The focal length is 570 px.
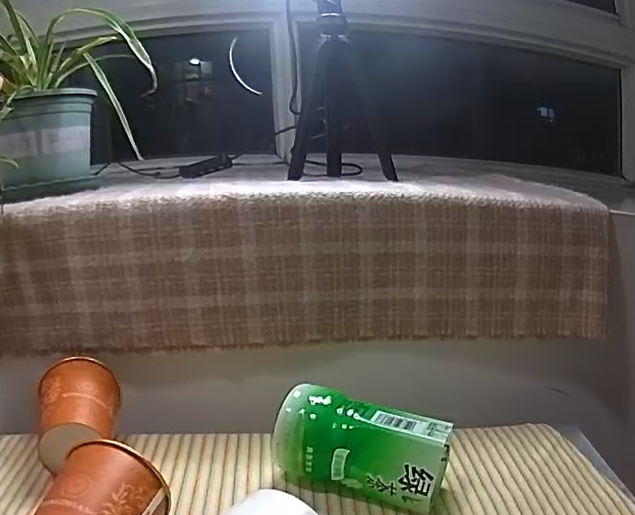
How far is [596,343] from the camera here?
20.45 inches

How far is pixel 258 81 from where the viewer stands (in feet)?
3.899

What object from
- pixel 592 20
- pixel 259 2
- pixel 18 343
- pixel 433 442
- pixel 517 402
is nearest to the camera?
pixel 433 442

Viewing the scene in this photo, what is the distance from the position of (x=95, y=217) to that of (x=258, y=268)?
140 millimetres

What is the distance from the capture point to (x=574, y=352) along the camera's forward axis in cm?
51.8

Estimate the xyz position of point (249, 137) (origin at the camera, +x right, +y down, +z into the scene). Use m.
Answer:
(-0.138, -0.265, 1.215)

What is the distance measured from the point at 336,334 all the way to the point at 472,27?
1.010m

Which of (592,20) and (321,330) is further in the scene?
(592,20)

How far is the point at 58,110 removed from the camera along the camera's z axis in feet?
1.777

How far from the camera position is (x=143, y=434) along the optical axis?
464 millimetres

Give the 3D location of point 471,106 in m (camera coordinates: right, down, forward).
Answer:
(0.365, -0.359, 1.259)

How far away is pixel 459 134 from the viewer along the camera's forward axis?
1268 mm

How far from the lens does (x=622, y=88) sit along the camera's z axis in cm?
128.6

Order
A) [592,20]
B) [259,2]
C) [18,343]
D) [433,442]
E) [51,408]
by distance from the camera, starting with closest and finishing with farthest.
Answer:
[433,442]
[51,408]
[18,343]
[259,2]
[592,20]

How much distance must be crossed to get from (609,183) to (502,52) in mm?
408

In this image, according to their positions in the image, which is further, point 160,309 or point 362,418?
point 160,309

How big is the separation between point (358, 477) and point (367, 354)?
0.156 meters

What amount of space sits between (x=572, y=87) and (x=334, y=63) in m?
0.990

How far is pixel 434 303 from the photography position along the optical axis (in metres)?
0.487

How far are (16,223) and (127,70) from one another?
829 mm

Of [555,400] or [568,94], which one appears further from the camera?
[568,94]

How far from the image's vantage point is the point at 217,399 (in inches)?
18.72

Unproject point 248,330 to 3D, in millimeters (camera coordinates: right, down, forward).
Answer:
(-58, 61, 470)
